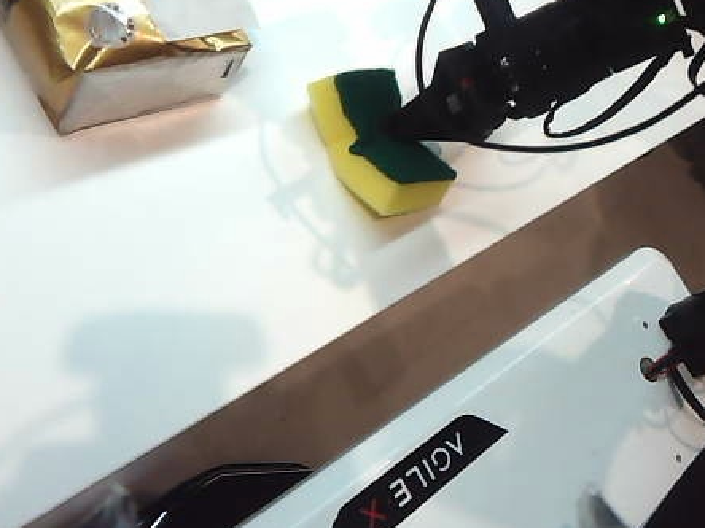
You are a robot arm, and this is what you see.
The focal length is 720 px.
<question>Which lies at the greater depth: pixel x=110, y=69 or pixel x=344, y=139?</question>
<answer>pixel x=344, y=139</answer>
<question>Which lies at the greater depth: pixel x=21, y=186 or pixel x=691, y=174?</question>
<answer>pixel x=691, y=174</answer>
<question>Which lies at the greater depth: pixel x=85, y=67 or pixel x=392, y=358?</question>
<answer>pixel x=392, y=358</answer>
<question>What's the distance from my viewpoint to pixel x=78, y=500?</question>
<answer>34.7 cm</answer>
